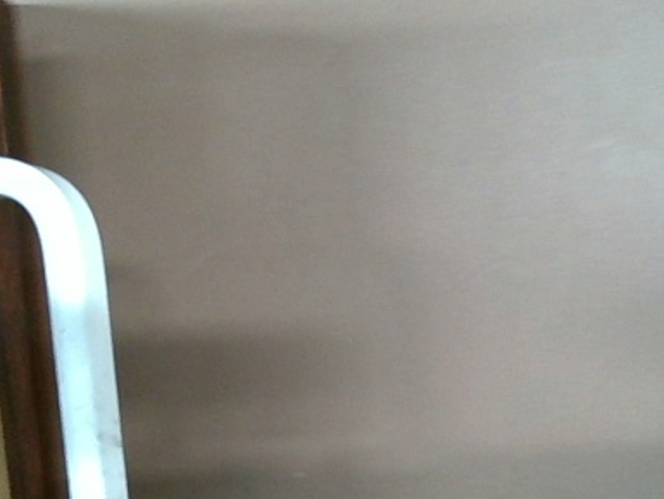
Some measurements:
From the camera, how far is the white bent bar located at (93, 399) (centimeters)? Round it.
~13 centimeters
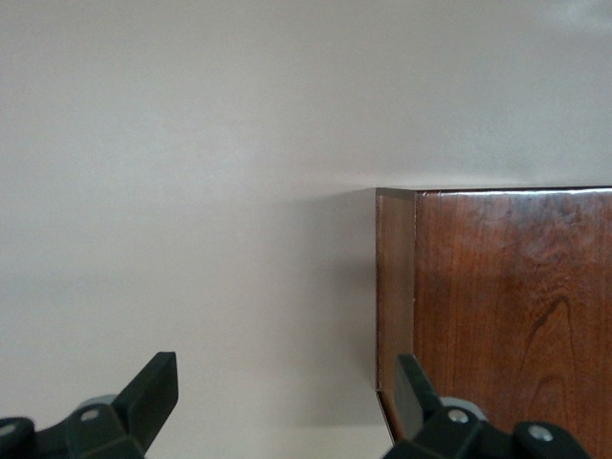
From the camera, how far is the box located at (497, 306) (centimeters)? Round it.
~39 centimeters
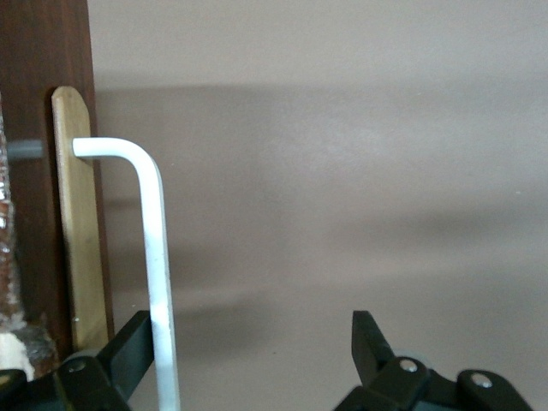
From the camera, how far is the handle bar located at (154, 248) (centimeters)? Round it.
~13 centimeters
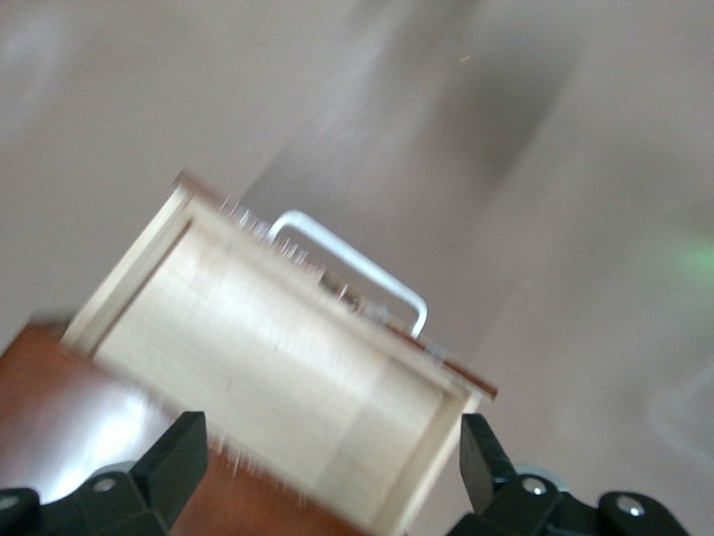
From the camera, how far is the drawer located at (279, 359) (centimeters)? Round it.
~40 centimeters
